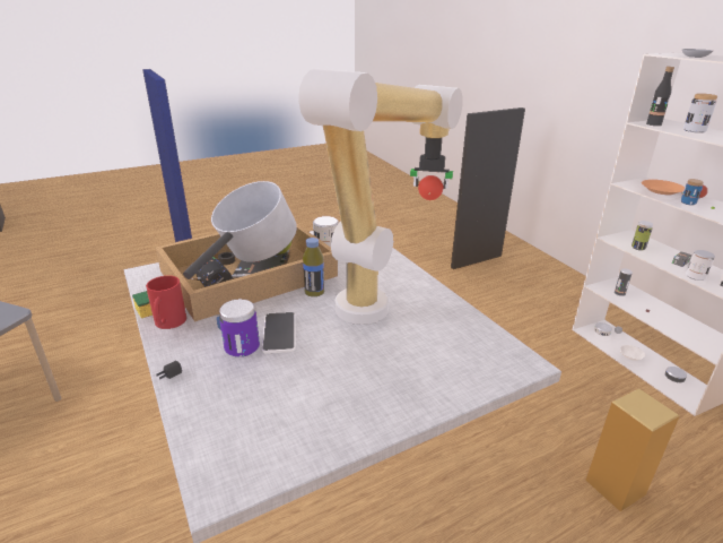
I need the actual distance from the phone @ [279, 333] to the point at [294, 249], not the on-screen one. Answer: 0.44 m
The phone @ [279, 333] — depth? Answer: 1.12 m
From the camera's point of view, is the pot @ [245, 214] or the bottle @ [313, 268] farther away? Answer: the pot
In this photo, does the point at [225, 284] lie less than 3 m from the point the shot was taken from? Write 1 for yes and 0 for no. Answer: 1
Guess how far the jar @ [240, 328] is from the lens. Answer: 1.01 m
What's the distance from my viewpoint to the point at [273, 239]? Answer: 1.29 m
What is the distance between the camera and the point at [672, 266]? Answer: 2.15 m
